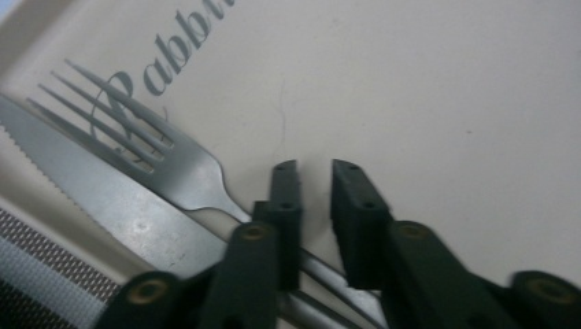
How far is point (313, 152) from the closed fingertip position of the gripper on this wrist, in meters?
0.01

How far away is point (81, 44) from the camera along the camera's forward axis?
0.12 m

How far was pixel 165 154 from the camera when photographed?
0.11 meters

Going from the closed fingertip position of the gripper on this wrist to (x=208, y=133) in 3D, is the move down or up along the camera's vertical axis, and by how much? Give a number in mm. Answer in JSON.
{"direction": "up", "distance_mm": 20}

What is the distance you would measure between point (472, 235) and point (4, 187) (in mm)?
173

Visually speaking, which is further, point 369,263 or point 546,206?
point 546,206

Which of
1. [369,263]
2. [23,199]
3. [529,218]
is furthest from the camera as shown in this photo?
[529,218]

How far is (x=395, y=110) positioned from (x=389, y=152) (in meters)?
0.02

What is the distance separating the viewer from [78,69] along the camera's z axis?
0.384ft

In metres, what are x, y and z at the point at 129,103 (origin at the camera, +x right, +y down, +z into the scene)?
(-0.063, -0.024, 0.116)

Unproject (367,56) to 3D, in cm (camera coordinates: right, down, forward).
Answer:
(3.3, -4.7, 12.8)

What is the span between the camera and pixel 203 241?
0.11 metres

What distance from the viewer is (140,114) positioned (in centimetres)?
11.6

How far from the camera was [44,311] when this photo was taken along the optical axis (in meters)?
0.10

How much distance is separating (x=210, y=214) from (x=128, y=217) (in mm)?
30

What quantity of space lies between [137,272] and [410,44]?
143mm

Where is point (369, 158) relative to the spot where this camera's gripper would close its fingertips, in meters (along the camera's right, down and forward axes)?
(0.022, -0.010, 0.007)

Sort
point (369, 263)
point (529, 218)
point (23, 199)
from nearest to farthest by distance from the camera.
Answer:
point (369, 263) → point (23, 199) → point (529, 218)

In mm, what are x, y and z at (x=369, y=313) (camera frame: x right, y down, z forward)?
(25, 47, 93)

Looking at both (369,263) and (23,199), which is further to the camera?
(23,199)

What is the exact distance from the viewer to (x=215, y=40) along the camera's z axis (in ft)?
0.41

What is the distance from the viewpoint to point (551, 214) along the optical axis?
123mm

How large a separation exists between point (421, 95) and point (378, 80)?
1.9 cm

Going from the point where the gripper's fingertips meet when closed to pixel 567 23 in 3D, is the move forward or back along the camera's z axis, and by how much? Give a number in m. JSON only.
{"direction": "forward", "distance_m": 0.025}

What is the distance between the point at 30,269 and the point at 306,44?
5.26 inches

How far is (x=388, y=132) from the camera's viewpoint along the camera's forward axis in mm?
123
